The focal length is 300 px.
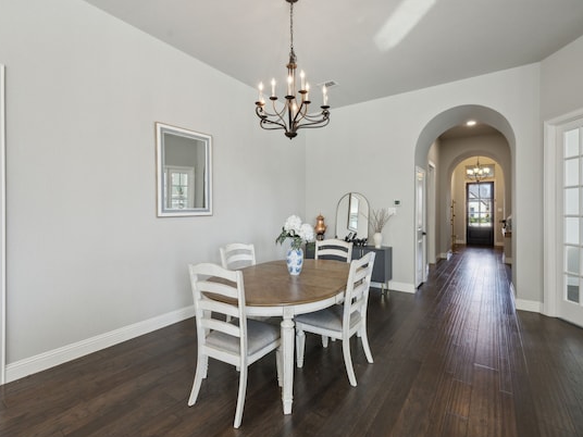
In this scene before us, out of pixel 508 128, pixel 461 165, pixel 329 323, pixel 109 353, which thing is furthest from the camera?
pixel 461 165

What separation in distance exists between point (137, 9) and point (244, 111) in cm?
176

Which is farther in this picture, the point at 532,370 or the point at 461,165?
the point at 461,165

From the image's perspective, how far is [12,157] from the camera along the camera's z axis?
7.52ft

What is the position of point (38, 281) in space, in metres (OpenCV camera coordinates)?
(-2.00, 0.49, 2.44)

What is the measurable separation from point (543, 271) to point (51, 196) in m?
5.23

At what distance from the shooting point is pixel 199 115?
367 centimetres

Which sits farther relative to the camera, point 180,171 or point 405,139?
point 405,139

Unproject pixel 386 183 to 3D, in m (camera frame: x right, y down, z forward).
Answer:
(1.54, -0.57, 4.84)

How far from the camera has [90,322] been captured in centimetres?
275

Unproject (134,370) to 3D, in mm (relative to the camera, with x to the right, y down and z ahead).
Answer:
(-1258, 1217, 2475)

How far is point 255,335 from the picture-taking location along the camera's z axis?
2034 mm

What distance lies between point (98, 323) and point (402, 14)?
397cm

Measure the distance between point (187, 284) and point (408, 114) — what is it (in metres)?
3.97

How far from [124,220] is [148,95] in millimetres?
1309

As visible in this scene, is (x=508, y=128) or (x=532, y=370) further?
(x=508, y=128)

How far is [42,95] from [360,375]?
11.0 feet

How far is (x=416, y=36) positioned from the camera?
3073mm

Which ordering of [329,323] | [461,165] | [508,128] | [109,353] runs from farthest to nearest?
[461,165]
[508,128]
[109,353]
[329,323]

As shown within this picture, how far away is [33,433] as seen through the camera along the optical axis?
179 centimetres

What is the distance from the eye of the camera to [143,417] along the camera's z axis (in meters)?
1.90

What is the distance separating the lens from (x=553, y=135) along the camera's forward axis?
3.49m

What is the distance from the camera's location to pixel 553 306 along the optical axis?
11.6 ft
